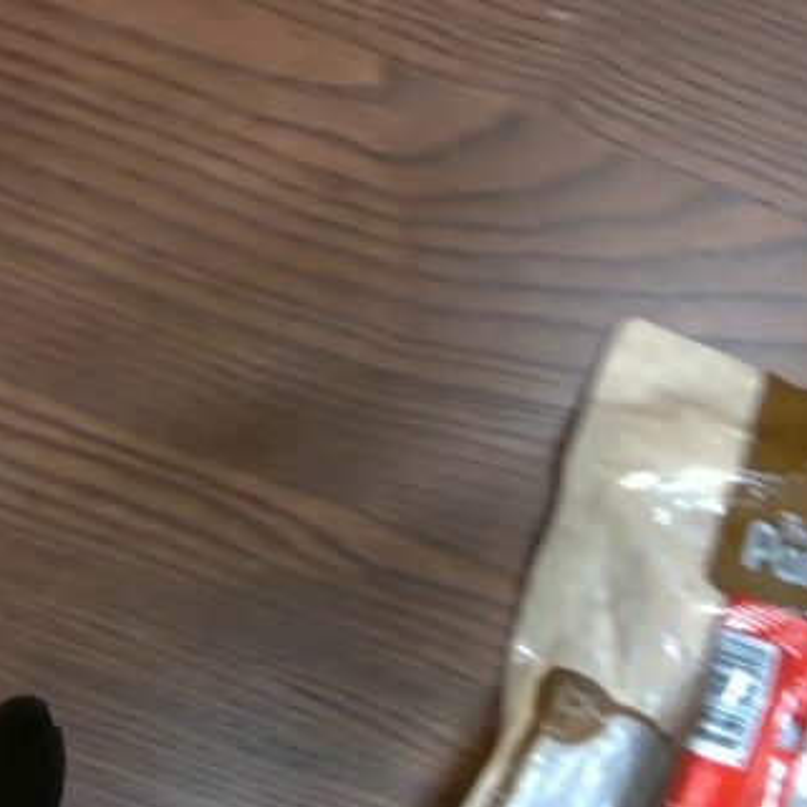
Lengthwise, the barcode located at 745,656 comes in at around 0.03m.
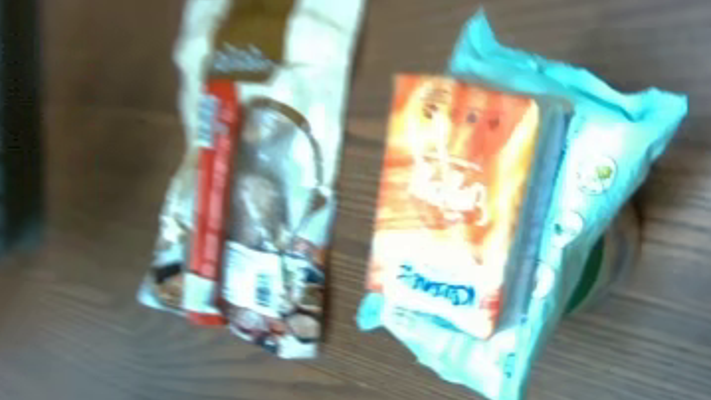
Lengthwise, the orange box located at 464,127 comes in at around 0.07m.
